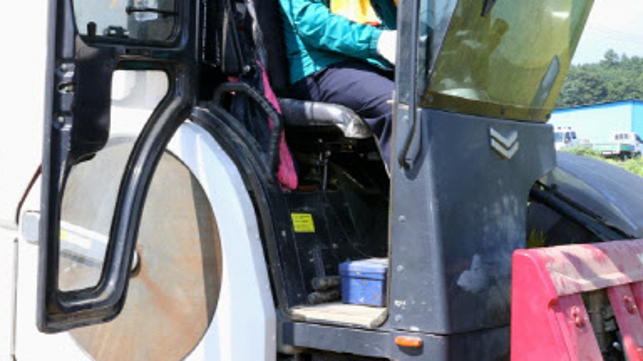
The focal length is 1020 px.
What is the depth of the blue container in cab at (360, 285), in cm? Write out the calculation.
Edge pixels: (338, 268), (388, 268)
True size ≈ 16.5 cm
Size in the image = 388 - 338 = 50 px
Distance = focal length · true size / size in the image = 1020 · 16.5 / 50 = 336.6 cm
